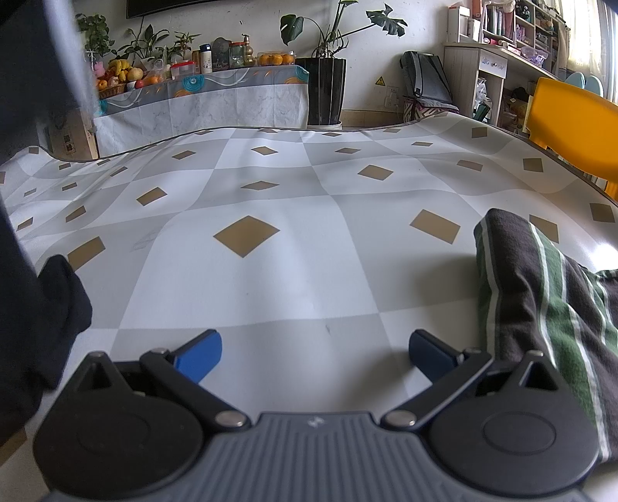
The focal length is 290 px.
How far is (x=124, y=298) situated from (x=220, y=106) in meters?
1.423

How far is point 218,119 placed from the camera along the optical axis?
1301mm

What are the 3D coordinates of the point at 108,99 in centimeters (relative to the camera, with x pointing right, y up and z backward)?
(-113.0, 91.4, -105.4)

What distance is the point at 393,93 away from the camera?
164.0 centimetres

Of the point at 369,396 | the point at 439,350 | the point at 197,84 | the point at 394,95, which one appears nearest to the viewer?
the point at 439,350

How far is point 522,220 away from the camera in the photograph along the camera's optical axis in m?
0.172

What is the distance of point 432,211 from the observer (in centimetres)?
27.7

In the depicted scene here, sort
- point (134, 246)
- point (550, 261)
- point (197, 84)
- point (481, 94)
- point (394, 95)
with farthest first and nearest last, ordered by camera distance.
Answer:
point (394, 95)
point (481, 94)
point (197, 84)
point (134, 246)
point (550, 261)

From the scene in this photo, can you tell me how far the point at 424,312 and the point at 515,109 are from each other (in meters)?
2.449

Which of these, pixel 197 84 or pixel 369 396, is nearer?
pixel 369 396

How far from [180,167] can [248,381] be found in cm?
45.7

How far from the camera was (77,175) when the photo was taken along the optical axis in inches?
21.73

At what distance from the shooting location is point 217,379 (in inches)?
5.29

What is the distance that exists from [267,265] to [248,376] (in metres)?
0.087

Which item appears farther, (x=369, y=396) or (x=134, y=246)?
(x=134, y=246)

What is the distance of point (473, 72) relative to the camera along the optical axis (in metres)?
1.268

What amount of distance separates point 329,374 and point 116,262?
19.9cm

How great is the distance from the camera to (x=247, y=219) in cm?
25.1

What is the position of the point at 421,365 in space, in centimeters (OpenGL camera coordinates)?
(5.0, -4.6, -12.4)

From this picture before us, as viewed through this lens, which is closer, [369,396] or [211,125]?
[369,396]

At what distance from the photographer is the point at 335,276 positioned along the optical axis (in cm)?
19.6

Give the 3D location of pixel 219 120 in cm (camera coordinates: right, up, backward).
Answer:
(-50.1, 76.7, -130.6)

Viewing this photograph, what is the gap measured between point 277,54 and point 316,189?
4.489 feet
